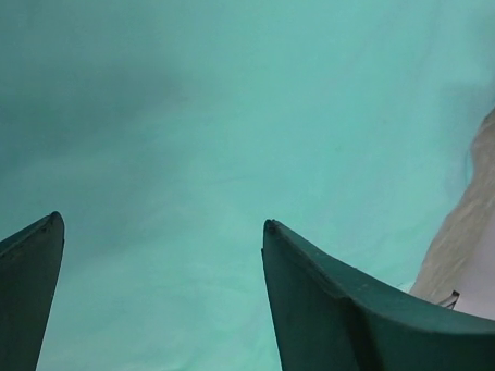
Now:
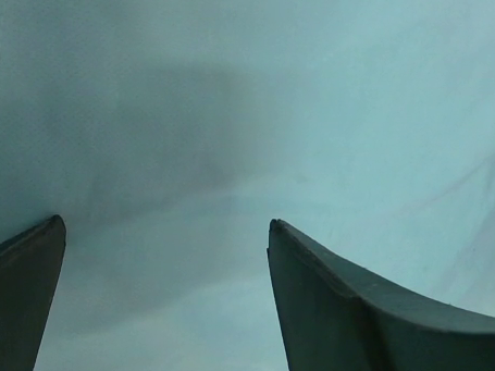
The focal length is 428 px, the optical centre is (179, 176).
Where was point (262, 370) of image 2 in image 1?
[214, 104]
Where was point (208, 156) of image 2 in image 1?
out of view
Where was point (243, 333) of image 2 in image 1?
[197, 37]
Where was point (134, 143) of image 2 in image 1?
out of view
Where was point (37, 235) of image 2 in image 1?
on the gripper
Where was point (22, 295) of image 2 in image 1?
on the gripper
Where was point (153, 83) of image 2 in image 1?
out of view
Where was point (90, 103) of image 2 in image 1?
out of view
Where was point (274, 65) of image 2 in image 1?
out of view
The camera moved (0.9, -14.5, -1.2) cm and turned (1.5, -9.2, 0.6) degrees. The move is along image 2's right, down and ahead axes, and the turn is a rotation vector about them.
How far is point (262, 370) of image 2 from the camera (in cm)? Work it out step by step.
In image 1: (214, 104)
Lens distortion: small
With the camera's turn undone = (214, 104) rotated by (-1.5, 9.2, -0.6) degrees = (284, 113)
Parallax in y = 113 − 370 = -257 px
Pixels from centre = 113 − 176 = -63 px
Depth = (focal length × move down − pixels from centre × move ahead) / parallax = (428 × (-14.5) − (-63) × (-1.2)) / (-257) = (-6206 − 75.6) / (-257) = -6281.6 / (-257) = 24.4 cm
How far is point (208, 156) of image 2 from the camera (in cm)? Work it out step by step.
In image 1: out of view, so can't triangulate
Estimated depth ≈ 16.7 cm
